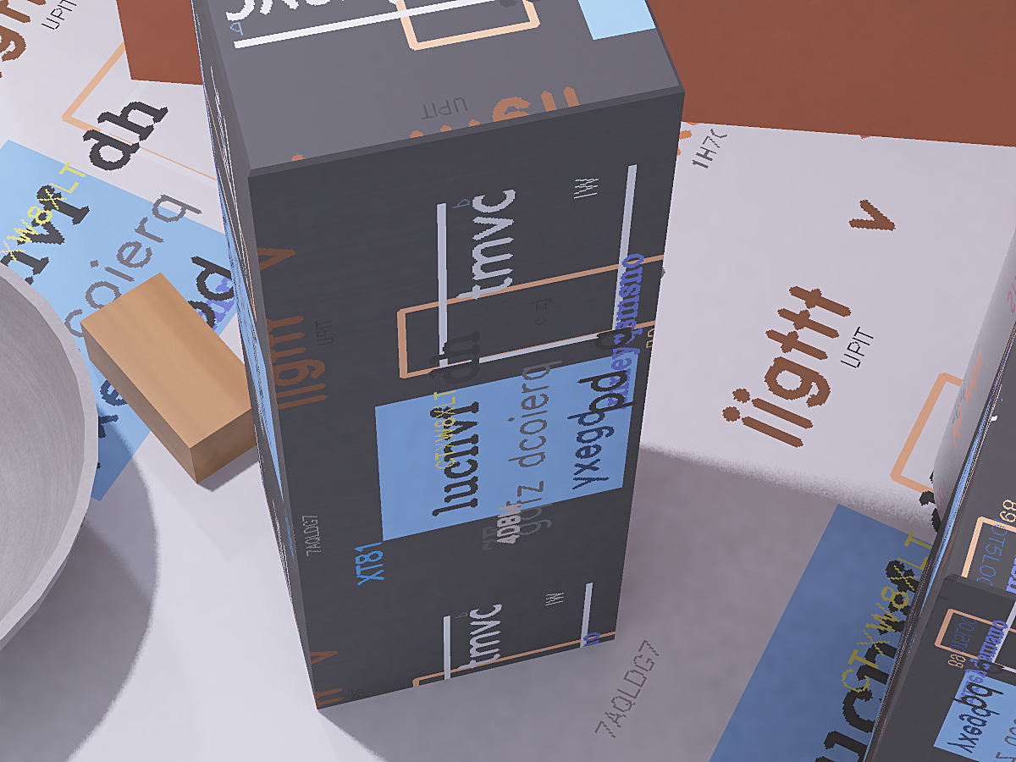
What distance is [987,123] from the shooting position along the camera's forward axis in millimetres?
578

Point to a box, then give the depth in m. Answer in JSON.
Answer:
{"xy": [444, 312], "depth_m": 0.375}

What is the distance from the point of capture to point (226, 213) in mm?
419

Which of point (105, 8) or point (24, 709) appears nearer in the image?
point (24, 709)

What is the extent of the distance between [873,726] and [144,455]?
0.602 feet

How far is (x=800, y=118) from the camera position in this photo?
0.58 m

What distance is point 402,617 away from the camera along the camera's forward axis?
465 millimetres

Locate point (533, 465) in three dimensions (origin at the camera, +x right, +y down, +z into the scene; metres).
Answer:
(0.005, 0.016, 0.426)

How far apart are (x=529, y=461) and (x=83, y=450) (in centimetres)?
11.3

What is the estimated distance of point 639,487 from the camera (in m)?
0.53

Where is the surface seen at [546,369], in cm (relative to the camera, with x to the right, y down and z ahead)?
(0.7, -0.2, 39.9)

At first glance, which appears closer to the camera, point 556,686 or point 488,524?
point 488,524

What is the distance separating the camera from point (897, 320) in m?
0.55

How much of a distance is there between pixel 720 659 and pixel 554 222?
6.70 inches

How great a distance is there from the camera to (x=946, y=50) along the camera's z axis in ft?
1.83

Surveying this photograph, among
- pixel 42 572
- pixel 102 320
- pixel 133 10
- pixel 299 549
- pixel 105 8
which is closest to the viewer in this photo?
pixel 299 549

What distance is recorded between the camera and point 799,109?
58.0 cm
